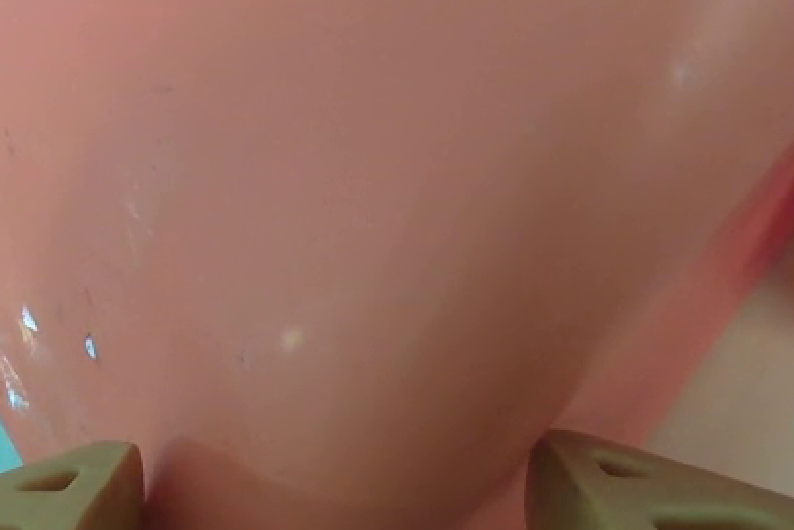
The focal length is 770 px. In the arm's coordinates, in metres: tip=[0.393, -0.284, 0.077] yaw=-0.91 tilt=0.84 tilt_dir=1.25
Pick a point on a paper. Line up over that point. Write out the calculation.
Paper: pixel (294, 77)
Going straight down, the gripper lands at: (333, 468)
Offset right in the picture ≈ 0.002 m
Offset up in the picture ≈ 0.047 m
Picture right, in the arm's axes = (cos(yaw), sin(yaw)) = (cos(-0.91), sin(-0.91)) = (0.614, -0.790)
Picture up, in the arm's axes = (-sin(yaw), cos(yaw)) = (0.790, 0.614)
Move = offset right * picture right + offset up * picture up = 0.002 * (0.614, -0.790) + 0.047 * (0.790, 0.614) = (0.038, 0.027) m
New position = tip + move = (0.393, -0.284) + (0.038, 0.027) = (0.431, -0.257) m
Distance to move = sqrt(0.038^2 + 0.027^2) = 0.047 m
Lined up before moving (within 0.02 m)? 0.047 >= 0.02, so no
